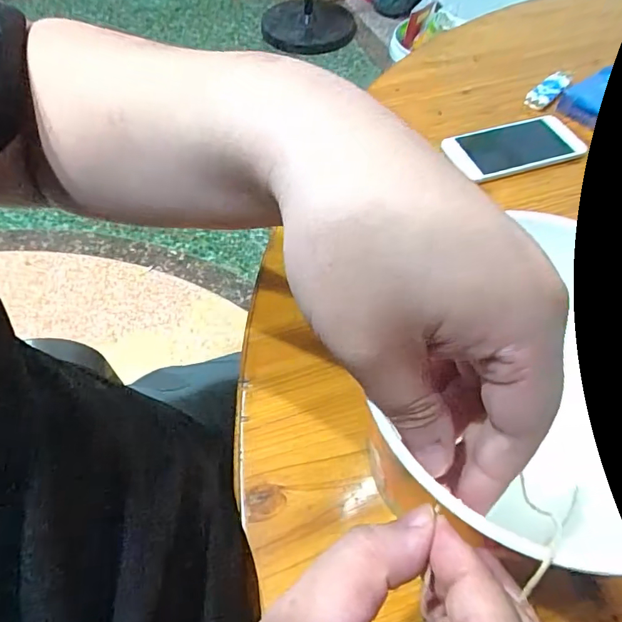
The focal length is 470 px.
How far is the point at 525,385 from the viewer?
144 mm

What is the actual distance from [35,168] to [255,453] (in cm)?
22.0

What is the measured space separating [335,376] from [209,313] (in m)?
0.98

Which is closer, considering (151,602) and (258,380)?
(151,602)

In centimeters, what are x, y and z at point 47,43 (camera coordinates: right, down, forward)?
(-14.7, -14.9, 26.1)

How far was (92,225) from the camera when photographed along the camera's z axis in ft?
4.72

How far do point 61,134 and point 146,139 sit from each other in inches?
2.51

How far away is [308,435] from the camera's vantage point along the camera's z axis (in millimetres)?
316

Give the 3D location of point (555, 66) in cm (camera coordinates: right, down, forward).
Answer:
(28.1, -28.0, 53.8)

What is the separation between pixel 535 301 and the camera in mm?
137

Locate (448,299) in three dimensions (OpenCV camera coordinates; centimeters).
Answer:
(4.1, -0.3, 13.9)

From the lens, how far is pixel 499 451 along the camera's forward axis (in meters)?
0.16

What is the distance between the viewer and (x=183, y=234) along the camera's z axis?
4.706 feet

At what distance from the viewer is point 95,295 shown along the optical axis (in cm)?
131.1

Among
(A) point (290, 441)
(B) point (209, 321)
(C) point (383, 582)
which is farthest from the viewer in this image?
(B) point (209, 321)

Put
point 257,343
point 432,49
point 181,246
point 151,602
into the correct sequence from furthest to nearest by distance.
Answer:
point 181,246
point 432,49
point 257,343
point 151,602

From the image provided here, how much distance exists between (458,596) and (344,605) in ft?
0.12

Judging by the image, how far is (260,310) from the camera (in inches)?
14.48

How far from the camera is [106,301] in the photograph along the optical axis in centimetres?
130.2

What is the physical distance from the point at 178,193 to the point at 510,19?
56.7 centimetres

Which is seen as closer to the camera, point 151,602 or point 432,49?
point 151,602

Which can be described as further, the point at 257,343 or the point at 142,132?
the point at 257,343
